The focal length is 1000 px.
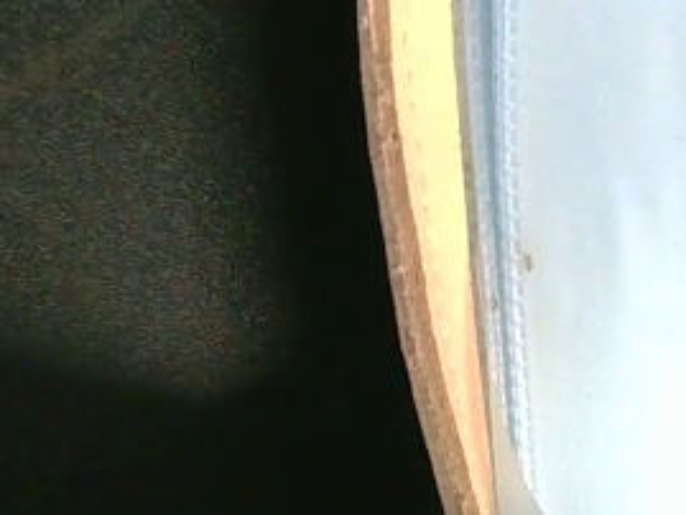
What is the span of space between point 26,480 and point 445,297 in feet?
0.125

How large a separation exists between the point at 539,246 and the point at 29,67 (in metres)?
0.048

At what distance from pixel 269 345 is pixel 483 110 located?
0.031m

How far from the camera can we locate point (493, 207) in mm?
92

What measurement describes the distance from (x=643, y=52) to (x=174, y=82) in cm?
5.1

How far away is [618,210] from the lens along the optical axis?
10.7 cm

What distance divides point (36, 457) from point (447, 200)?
0.134 feet

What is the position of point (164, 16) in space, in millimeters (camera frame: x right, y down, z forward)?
(-16, -21, 92)

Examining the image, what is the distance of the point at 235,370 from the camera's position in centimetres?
9.8

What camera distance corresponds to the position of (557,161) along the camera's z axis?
98 mm

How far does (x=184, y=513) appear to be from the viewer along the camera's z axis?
9.5 centimetres

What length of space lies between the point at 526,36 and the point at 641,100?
0.072ft

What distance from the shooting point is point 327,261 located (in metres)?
0.103

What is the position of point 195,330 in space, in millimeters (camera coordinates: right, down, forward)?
(-13, 7, 95)

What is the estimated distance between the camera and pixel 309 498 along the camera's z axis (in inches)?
4.08

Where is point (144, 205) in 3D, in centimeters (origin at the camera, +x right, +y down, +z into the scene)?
(-1.7, -0.5, 9.1)

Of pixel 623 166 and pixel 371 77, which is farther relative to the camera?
pixel 623 166

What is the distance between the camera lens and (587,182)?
4.03 inches

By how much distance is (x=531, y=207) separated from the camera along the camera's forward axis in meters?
0.096
